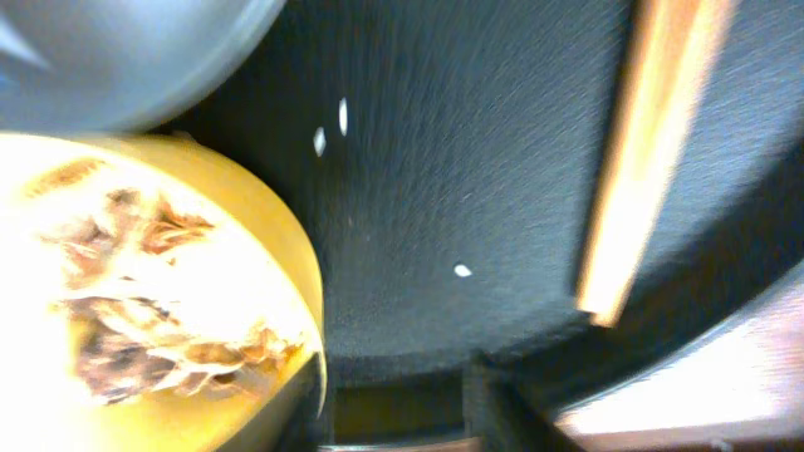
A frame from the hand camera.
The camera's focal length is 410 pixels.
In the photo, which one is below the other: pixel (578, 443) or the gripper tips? pixel (578, 443)
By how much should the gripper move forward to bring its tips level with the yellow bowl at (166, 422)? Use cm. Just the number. 2.5
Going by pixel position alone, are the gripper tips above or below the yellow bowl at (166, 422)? above
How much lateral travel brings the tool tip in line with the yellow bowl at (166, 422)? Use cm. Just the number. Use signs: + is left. 8.1
